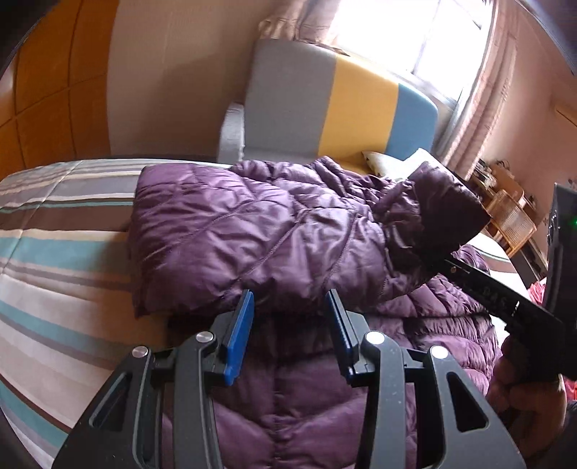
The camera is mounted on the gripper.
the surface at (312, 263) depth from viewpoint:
14.0 cm
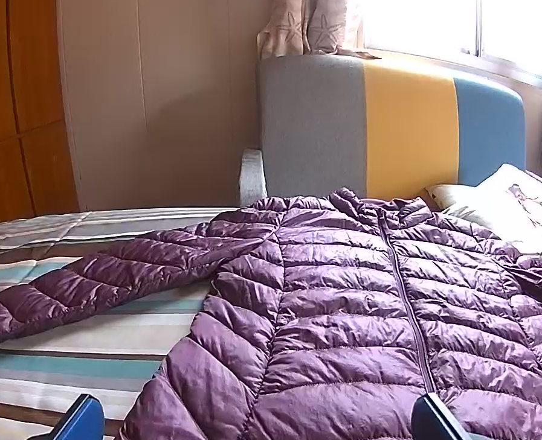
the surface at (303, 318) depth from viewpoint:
34.1 cm
